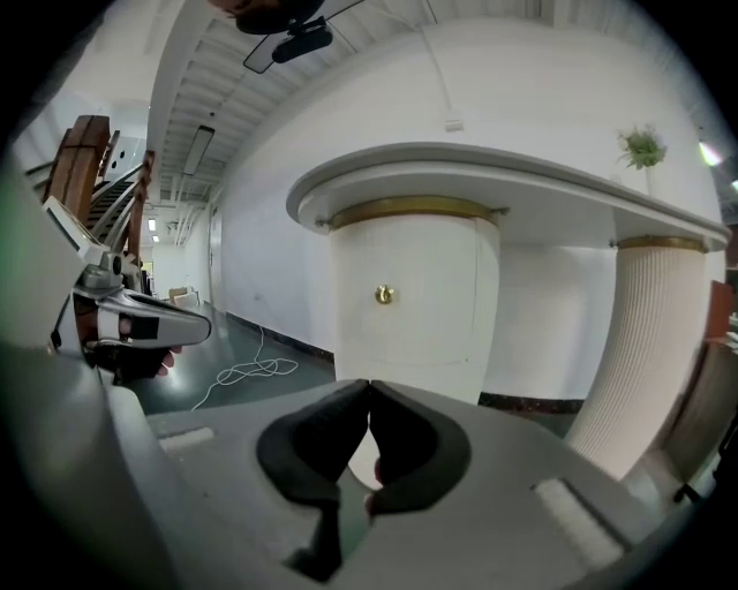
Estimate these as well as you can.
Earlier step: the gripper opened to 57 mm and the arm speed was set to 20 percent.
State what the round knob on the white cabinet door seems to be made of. It seems to be made of shiny, gold-colored metal, such as brass.
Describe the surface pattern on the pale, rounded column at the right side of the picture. Narrow vertical ridges
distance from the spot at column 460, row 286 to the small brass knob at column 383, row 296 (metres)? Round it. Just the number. 0.11
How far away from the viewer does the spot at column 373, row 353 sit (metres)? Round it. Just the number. 0.27
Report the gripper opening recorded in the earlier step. The gripper opened to 57 mm in the earlier step.
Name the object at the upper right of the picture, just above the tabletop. A green plant
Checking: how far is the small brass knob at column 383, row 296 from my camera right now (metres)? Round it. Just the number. 0.24
